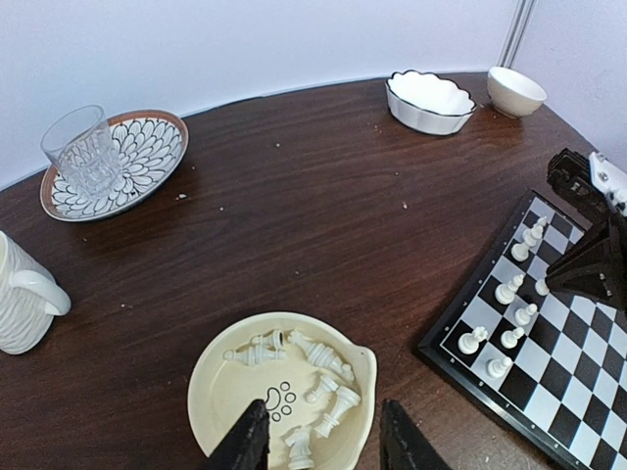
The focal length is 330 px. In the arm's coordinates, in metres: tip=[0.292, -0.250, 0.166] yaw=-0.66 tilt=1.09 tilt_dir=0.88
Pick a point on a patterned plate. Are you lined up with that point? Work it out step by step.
Patterned plate: at (151, 139)
Going straight down, the gripper lands at: (312, 442)
Error right in the picture ≈ -0.231 m
Error up in the picture ≈ 0.338 m
Picture right, in the arm's axes = (cos(yaw), sin(yaw)) = (cos(-0.66), sin(-0.66)) = (0.790, -0.613)
Picture up, in the arm's axes = (-sin(yaw), cos(yaw)) = (0.613, 0.790)
Move = error right · picture right + error up · picture up = -0.231 · (0.790, -0.613) + 0.338 · (0.613, 0.790) = (0.025, 0.409) m
Target = tip + move = (0.292, -0.250) + (0.025, 0.409) = (0.317, 0.159) m
Distance to move = √(0.025² + 0.409²) = 0.410 m
Lined up (within 0.02 m)? 0.410 ≥ 0.02, so no
